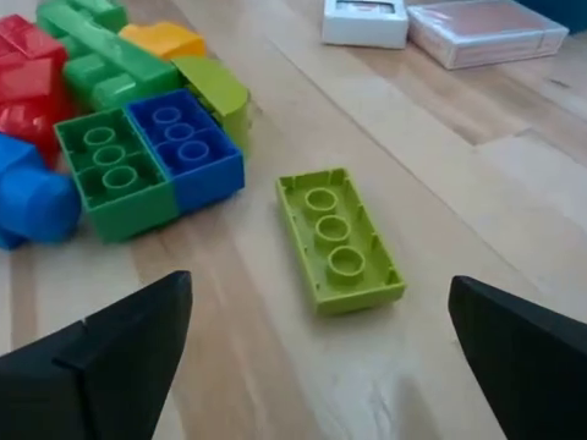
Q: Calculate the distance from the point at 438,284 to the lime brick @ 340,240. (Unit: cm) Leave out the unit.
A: 4.0
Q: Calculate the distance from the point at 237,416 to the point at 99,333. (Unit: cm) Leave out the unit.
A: 6.3
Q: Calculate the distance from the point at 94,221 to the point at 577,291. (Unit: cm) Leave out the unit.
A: 18.2
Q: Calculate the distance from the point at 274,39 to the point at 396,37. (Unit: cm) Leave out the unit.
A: 8.9
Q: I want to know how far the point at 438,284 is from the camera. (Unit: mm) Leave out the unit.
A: 150
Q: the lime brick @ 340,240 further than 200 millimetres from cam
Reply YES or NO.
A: NO
